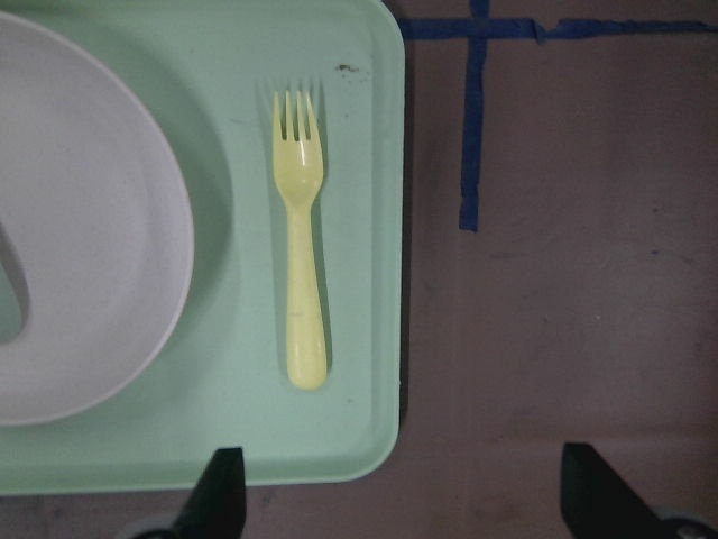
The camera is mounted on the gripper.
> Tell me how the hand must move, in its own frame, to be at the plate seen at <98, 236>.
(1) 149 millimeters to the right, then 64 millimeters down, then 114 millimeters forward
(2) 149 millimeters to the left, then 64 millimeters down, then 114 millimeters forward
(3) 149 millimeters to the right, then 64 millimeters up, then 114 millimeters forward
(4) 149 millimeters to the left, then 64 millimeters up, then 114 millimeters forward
(4) 149 millimeters to the left, then 64 millimeters up, then 114 millimeters forward
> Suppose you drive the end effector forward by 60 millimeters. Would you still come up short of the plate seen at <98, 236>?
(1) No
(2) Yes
(2) Yes
